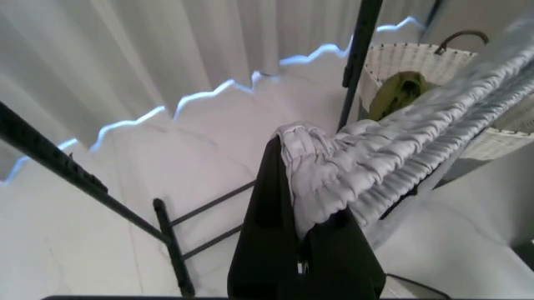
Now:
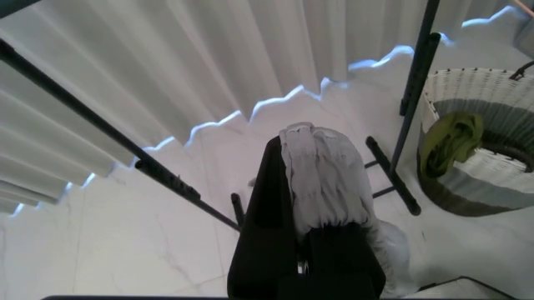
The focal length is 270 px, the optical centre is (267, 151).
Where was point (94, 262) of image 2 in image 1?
out of view
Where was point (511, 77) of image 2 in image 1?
[435, 52]
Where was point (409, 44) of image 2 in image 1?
[334, 43]
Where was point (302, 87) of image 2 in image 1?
[232, 81]
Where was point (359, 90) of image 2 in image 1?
[291, 84]
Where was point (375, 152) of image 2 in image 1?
hidden
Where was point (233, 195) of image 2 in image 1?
[155, 201]
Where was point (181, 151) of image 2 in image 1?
[86, 155]
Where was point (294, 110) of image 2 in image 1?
[225, 105]
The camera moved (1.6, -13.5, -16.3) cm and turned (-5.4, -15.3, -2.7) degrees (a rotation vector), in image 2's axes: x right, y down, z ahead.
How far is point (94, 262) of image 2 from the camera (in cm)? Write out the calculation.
Same point in image 1: out of view, so can't triangulate
Depth by eye ≈ 138.0 cm
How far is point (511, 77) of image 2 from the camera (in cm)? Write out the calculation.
Same point in image 1: (435, 52)
Lens distortion: small
Without the rotation = (435, 52) rotated by (5.4, 15.3, 2.7) degrees = (578, 4)
Shift in y = 4 − 77 = -73 px
Pixels from centre = 4 − 151 = -147 px
Depth = (focal length × move down − pixels from centre × move ahead) ÷ shift = (270 × (-13.5) − (-147) × (-16.3)) ÷ (-73) = (-3645 − 2396.1) ÷ (-73) = -6041.1 ÷ (-73) = 82.8 cm
